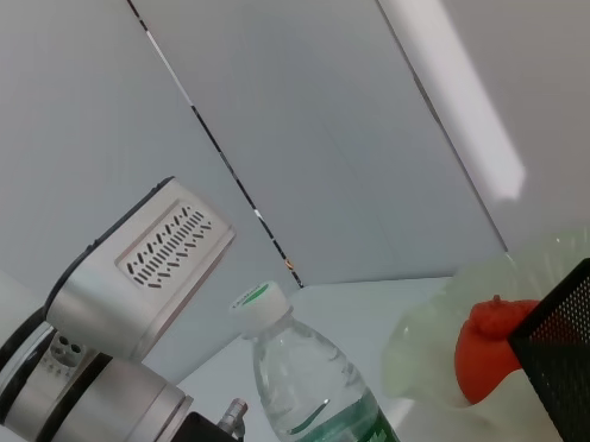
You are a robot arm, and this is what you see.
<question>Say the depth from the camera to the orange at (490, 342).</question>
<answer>480 mm</answer>
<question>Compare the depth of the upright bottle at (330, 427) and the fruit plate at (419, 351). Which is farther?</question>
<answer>the fruit plate</answer>
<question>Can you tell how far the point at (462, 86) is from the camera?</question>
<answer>620 mm</answer>
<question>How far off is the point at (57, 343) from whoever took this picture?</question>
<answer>302 mm</answer>
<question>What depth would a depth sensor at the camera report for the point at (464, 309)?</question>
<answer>587 mm</answer>
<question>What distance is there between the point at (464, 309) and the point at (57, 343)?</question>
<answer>372 mm</answer>
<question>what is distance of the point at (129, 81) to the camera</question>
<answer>941 mm</answer>
